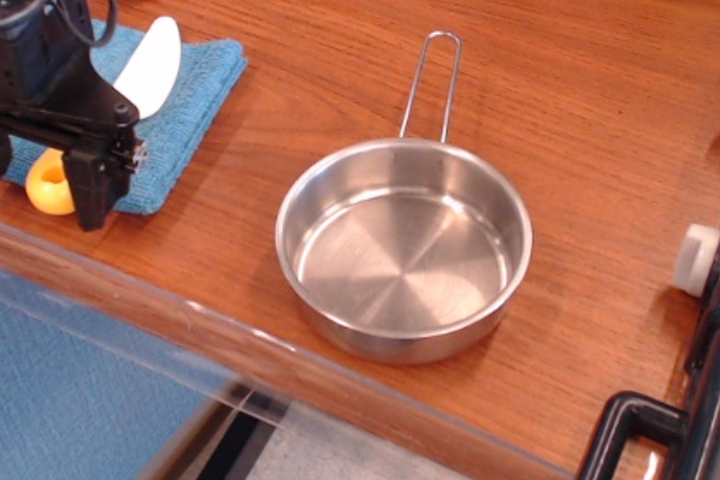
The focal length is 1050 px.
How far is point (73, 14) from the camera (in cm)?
39.9
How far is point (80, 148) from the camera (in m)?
0.395
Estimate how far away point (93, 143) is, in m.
0.396
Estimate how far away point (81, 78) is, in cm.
40.0
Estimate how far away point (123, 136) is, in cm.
39.4
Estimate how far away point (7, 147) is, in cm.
45.4
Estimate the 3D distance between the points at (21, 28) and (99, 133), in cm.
5.0
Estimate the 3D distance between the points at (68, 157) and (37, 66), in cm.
3.6
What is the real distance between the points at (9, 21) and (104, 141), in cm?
6.1
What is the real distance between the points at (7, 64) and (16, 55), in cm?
0.6
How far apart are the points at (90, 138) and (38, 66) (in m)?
0.033
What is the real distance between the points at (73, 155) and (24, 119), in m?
0.031
